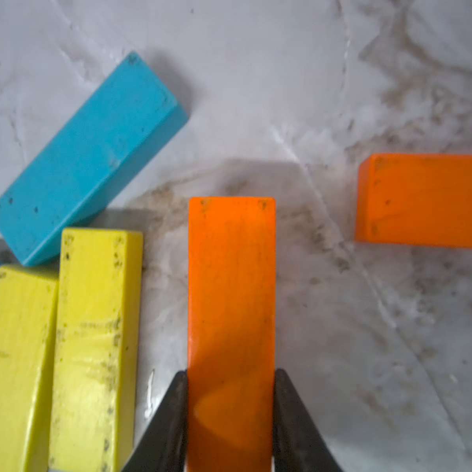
**What planar move lines the claw up with the orange plank at (231, 286), no forward motion?**
left: 0.1 centimeters, then up: 3.6 centimeters

**Distance the end effector must still advance to come level with the orange plank at (231, 286)?**
0.7 centimeters

**how far to strafe and how far to raise or lower to aim at the yellow plank at (100, 327)**
left: 5.3 centimeters, then up: 1.0 centimeters

**How far must I push the gripper forward so the fingertips line up with the yellow plank at (100, 327)?**
1.6 centimeters

